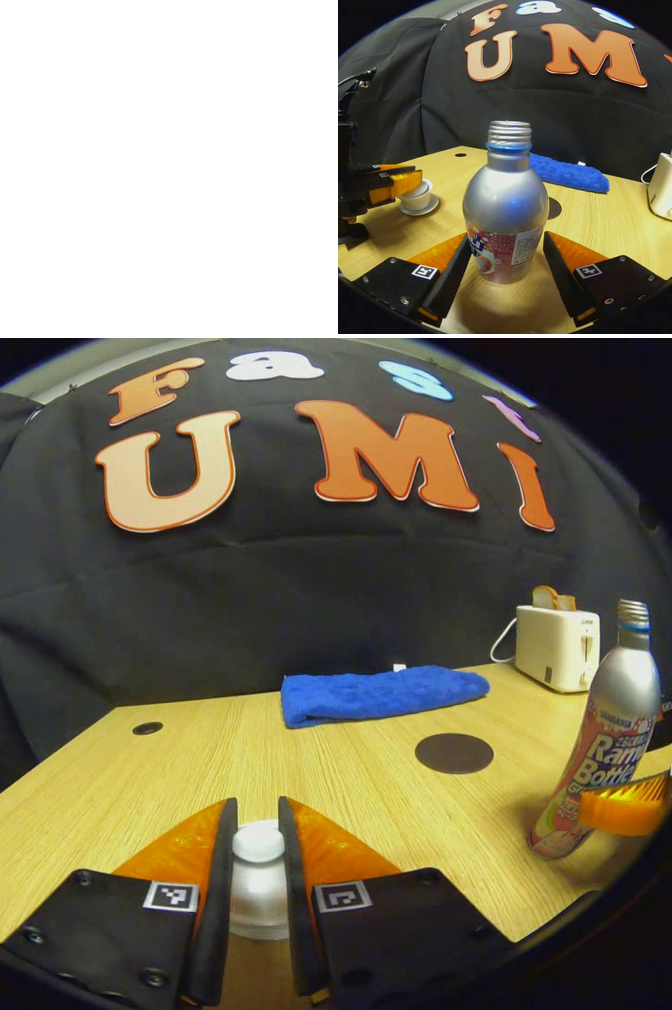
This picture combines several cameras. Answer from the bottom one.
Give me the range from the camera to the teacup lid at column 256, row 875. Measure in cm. 8.2 cm
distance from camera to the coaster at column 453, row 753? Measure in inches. 12.7 in
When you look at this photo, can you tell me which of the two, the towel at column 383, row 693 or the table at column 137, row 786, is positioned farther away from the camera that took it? The towel
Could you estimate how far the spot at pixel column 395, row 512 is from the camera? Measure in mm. 494 mm
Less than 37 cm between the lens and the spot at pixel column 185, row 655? No
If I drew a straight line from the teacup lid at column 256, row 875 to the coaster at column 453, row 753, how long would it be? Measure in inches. 11.5 in
